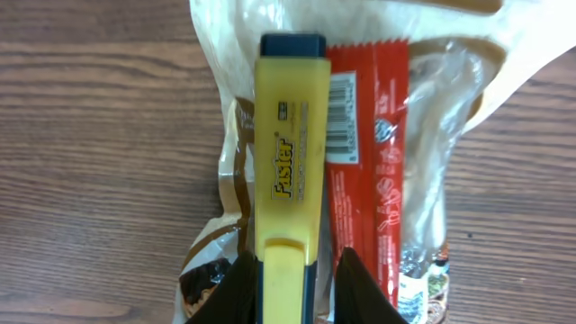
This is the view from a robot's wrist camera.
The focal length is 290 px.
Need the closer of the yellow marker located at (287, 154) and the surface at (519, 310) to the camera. The yellow marker located at (287, 154) is closer.
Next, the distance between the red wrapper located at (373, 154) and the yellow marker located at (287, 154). About 3.3 centimeters.
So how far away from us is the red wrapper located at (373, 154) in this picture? 10.3 centimeters.
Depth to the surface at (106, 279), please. Estimated at 18.9 centimeters.
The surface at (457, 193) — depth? Its depth is about 14.5 centimeters.
